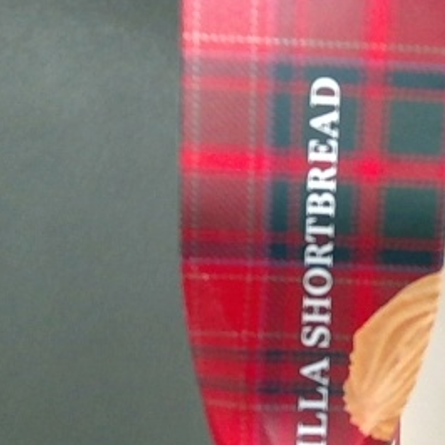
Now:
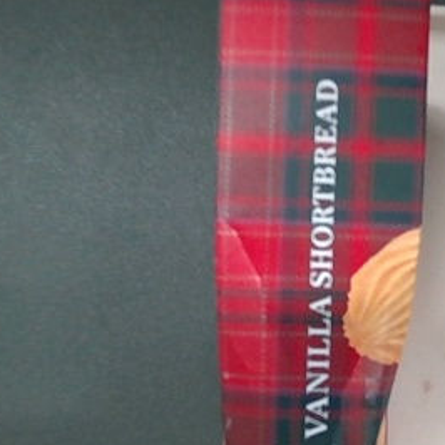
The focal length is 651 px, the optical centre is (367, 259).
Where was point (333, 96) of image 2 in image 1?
moved
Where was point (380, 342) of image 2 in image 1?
moved
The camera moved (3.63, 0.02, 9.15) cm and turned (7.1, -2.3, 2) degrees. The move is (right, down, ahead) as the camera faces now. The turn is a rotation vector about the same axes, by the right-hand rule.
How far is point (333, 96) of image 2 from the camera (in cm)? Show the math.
Same point in image 1: it moved, so can't triangulate
Depth ≈ 12.7 cm
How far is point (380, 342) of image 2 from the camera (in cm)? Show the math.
Same point in image 1: it moved, so can't triangulate
Depth ≈ 12.8 cm
